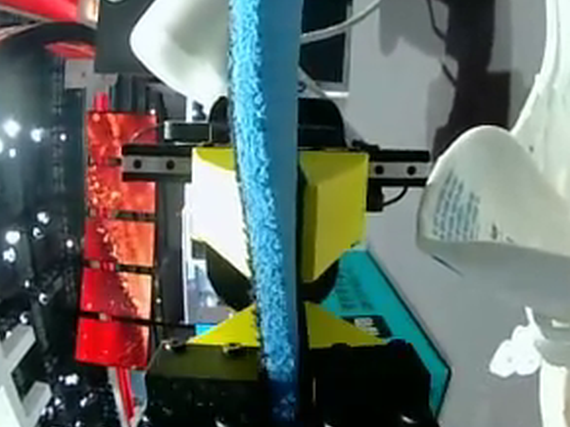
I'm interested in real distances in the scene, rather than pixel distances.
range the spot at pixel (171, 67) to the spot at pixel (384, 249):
459 millimetres
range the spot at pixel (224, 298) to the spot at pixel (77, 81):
7545 millimetres
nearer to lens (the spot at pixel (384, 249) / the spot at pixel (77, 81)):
the spot at pixel (384, 249)
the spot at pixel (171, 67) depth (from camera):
316 millimetres
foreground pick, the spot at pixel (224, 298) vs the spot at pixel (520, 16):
the spot at pixel (224, 298)
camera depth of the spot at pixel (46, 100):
5828 millimetres
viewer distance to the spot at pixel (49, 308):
6289 millimetres
